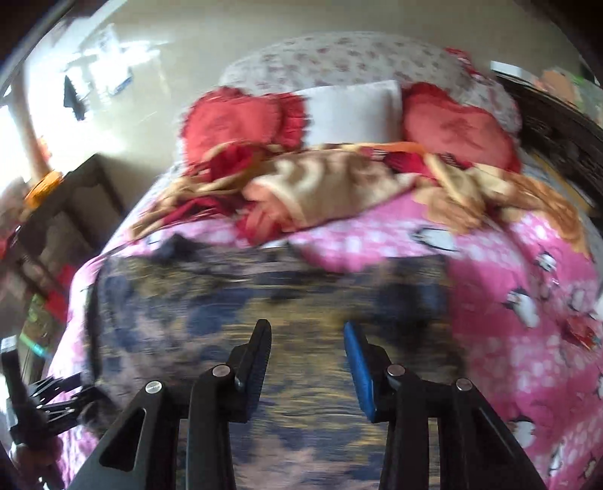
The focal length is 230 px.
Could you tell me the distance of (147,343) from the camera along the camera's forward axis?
192 millimetres

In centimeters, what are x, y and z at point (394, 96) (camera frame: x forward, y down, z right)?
(50.4, -49.6, 26.3)

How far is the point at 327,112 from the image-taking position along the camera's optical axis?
1.683ft

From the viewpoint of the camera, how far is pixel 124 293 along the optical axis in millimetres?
227

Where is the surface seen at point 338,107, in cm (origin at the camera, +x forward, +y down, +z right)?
(50.9, -42.5, 9.1)

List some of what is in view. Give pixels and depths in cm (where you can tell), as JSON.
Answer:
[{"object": "garment", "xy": [264, 302]}, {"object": "white pillow", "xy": [354, 109], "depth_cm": 50.4}]

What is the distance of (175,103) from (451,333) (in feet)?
4.499

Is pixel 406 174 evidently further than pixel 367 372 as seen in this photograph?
Yes

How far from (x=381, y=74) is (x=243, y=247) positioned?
702 mm

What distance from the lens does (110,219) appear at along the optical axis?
135.4cm

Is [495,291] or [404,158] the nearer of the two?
[495,291]

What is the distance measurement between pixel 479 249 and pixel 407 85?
641 millimetres

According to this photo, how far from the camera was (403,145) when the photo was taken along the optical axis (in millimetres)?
296

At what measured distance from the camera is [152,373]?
17.7cm

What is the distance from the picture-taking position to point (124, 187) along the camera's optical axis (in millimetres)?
1202

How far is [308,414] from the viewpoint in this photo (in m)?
0.135

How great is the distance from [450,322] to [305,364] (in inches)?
4.88

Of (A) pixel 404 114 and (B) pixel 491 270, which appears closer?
(B) pixel 491 270
